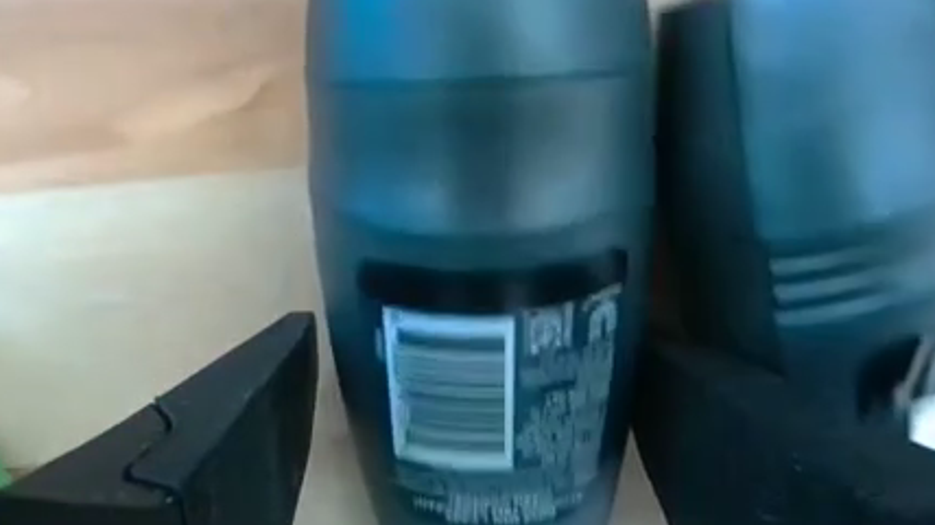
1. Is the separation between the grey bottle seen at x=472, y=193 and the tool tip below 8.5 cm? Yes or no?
Yes
